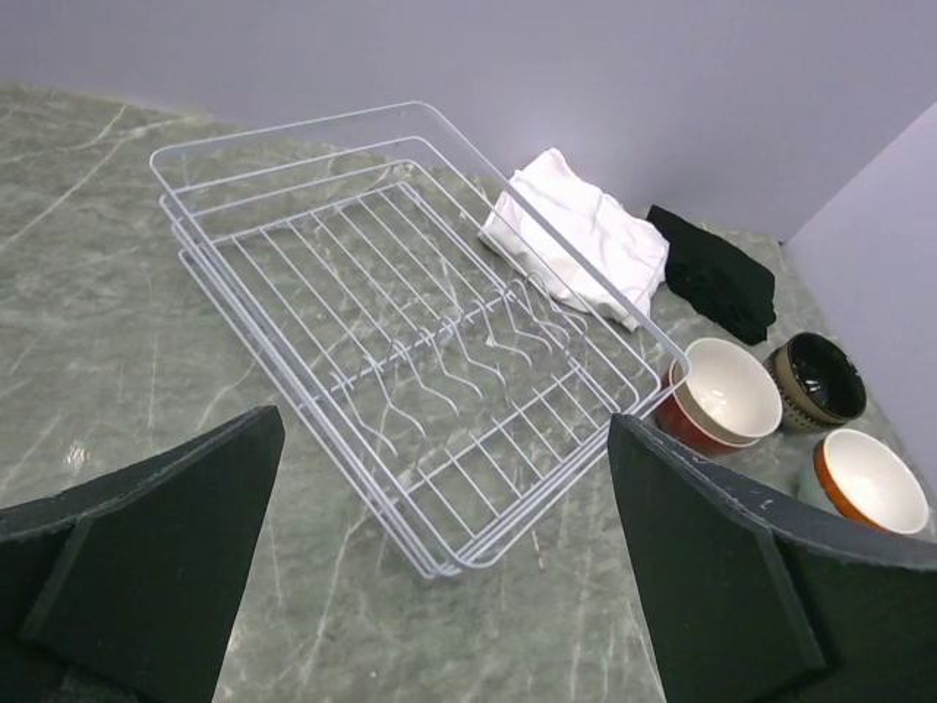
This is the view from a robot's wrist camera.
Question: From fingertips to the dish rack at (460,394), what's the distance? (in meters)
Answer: Roughly 0.409m

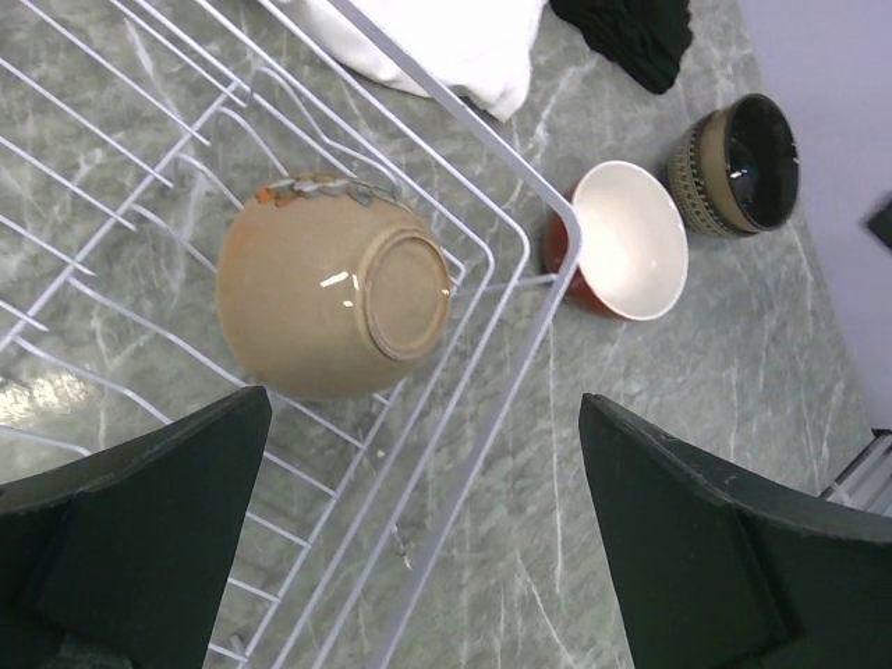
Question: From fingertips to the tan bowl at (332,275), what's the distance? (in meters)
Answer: Roughly 0.090m

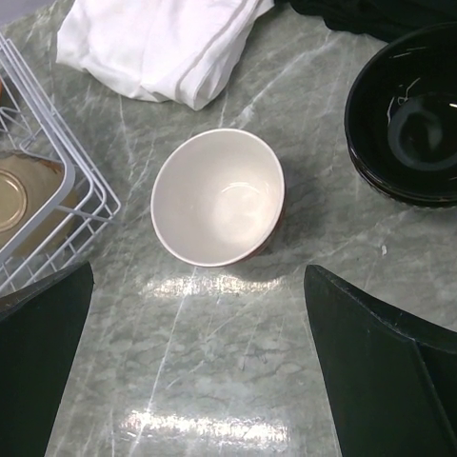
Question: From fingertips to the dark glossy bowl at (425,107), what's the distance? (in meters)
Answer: Roughly 0.223m

